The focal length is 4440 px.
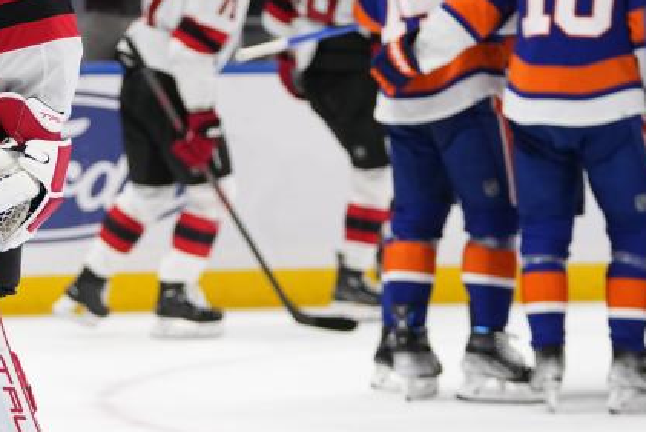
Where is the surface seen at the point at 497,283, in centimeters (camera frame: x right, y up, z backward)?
(43, -17, -1098)

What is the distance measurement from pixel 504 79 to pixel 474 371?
28.9 inches

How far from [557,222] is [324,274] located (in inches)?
199

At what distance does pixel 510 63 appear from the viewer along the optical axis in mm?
10617

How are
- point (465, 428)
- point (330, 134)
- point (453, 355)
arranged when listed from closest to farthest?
point (465, 428)
point (453, 355)
point (330, 134)

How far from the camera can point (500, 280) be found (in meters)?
11.0

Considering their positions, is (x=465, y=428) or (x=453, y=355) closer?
(x=465, y=428)

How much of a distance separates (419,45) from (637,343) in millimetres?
881

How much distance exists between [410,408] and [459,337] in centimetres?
289

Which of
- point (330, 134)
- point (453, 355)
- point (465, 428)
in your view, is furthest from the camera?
point (330, 134)

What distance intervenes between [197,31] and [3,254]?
7110mm

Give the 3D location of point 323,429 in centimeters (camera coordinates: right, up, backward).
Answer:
(0, -49, -1020)

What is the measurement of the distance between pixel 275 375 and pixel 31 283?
293 centimetres

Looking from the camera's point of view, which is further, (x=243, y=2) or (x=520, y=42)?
(x=243, y=2)

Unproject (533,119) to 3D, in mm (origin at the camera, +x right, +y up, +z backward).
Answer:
(486, 224, -10283)

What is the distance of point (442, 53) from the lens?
416 inches

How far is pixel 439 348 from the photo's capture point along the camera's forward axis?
13.3 m

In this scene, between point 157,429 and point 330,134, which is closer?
point 157,429

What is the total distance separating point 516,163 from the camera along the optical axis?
1061 cm

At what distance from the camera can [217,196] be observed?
14058 mm

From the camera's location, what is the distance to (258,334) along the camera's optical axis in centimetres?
1406

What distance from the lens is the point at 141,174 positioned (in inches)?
555

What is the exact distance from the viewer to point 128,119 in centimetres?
1410
